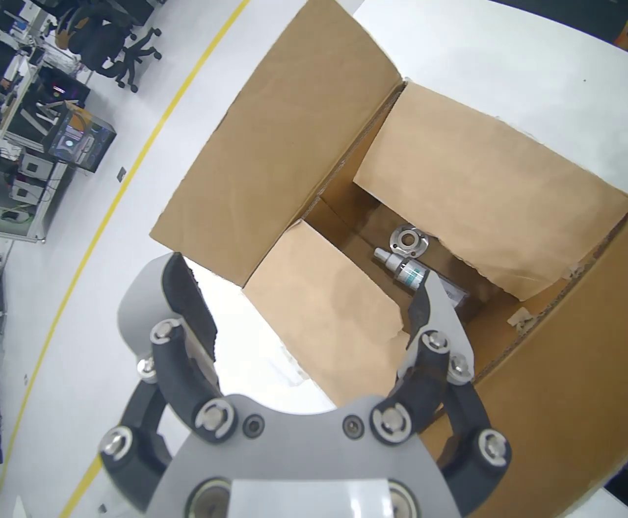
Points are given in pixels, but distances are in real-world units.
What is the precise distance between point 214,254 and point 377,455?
0.873 ft

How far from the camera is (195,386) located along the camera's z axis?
67 millimetres

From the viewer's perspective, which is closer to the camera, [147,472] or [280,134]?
[147,472]

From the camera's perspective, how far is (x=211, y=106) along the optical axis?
5.209 feet

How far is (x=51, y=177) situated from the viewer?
2239 mm

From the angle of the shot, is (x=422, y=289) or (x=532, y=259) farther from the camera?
(x=532, y=259)

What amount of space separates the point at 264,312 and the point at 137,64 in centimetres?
314.0

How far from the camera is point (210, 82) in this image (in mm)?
1630

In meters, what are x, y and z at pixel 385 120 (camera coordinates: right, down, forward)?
(0.092, -0.161, 0.264)

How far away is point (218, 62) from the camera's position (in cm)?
163.1

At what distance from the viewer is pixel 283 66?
22.8cm

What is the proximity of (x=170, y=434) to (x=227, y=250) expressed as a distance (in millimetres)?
1631

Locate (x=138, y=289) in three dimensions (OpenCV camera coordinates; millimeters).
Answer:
(-64, 11, 87)

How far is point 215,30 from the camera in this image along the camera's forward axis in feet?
5.595

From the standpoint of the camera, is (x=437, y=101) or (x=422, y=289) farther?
(x=437, y=101)

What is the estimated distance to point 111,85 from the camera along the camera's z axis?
2330 millimetres

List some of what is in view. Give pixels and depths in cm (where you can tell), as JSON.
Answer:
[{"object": "metal ring", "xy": [408, 239]}, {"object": "small spray bottle", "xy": [403, 268], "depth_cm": 34.1}]

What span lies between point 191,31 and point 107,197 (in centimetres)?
160.9
